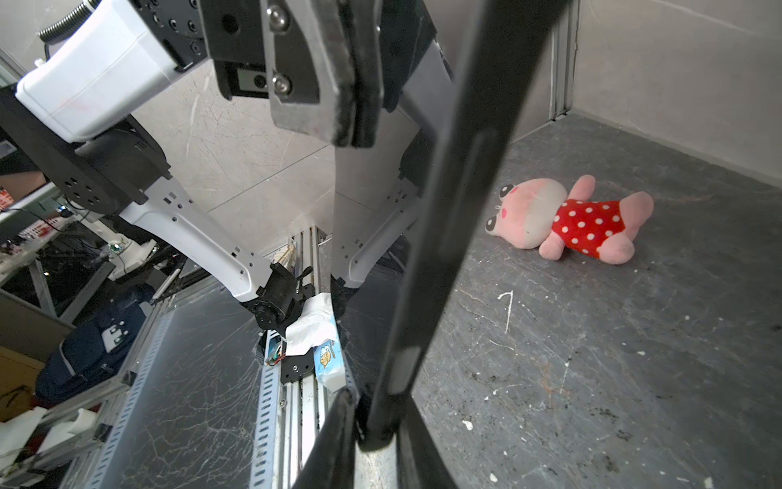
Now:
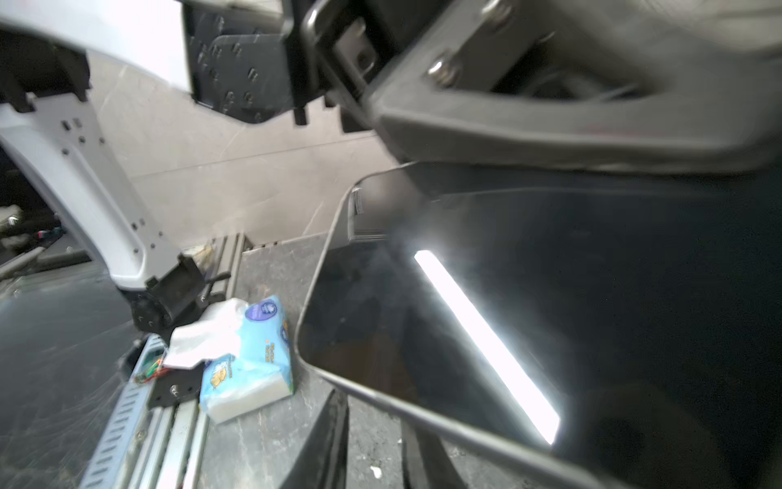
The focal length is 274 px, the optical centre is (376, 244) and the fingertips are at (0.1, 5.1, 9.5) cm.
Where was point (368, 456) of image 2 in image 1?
[459, 412]
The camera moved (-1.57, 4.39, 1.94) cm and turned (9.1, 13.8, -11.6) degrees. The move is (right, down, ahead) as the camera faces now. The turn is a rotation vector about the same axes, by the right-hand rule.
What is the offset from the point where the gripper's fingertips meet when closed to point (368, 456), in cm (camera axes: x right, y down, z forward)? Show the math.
In image 1: (459, 412)
Lens distortion: small
Without the rotation = (459, 412) rotated by (-9.1, -13.8, 11.6) degrees = (354, 481)
Parallax in y = 481 − 456 = 25 px
Pixels from centre = 481 − 244 = 237 px
Depth = (focal length × move down − pixels from centre × move ahead) / parallax = (274 × 4.39 − 237 × 1.94) / 25 = (1202.86 − 459.78) / 25 = 743.08 / 25 = 29.7 cm
Right of the camera ≈ -0.9 cm
Down from the camera ≈ 21.4 cm
Offset = (right, down, depth) − fingertips = (-0.9, 21.4, 29.7) − (0.1, 5.1, 9.5) = (-1.0, 16.3, 20.2) cm
Would closing now pinch that exact spot? no
